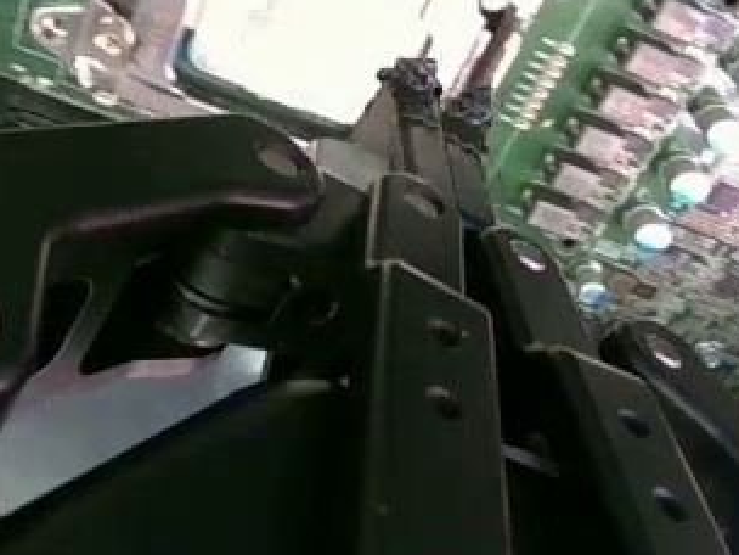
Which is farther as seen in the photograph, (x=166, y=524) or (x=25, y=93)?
(x=25, y=93)

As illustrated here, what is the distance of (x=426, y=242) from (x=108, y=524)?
0.178 feet

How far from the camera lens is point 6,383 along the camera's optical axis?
2.75 inches

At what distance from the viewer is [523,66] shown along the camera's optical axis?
203 millimetres

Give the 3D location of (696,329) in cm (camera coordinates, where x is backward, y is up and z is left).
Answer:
(-24.8, -1.3, -8.3)

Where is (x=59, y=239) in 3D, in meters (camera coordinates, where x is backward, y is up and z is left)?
(-0.084, 0.003, 0.027)

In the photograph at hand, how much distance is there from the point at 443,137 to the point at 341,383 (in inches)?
2.57

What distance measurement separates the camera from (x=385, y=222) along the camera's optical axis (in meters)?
0.11

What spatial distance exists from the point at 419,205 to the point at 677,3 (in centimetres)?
9.9

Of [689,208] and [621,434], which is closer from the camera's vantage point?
[621,434]

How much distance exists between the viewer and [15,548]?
6.2 centimetres

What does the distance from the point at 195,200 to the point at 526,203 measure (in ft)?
0.44

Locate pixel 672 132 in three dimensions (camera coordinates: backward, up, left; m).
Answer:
(-0.213, 0.032, -0.067)

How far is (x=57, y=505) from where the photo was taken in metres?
0.07

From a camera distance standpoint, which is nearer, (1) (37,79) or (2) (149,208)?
(2) (149,208)

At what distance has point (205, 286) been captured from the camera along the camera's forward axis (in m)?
0.11

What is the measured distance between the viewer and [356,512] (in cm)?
6.9

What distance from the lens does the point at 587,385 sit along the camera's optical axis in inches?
3.82

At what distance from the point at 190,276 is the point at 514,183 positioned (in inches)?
5.05

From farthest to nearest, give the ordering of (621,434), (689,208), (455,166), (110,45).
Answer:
(689,208)
(110,45)
(455,166)
(621,434)

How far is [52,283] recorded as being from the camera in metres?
0.09

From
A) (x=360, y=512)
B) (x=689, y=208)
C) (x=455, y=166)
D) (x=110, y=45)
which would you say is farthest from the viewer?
(x=689, y=208)

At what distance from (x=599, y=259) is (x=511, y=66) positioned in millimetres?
57
